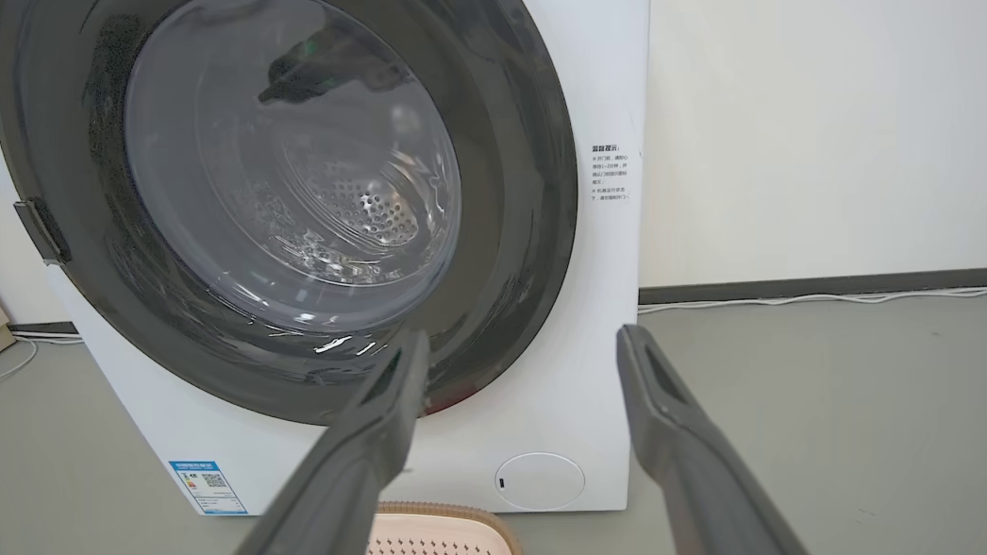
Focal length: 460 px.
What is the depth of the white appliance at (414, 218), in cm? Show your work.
Actual span ≈ 54.2 cm
Edges: (22, 218), (638, 218)
Apparent span = 638 − 22 = 616 px
Distance = focal length × actual span / apparent span = 460 × 54.2 / 616 = 40.5 cm
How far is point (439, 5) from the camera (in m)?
0.297
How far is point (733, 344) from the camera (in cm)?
85.3
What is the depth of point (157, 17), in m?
0.339
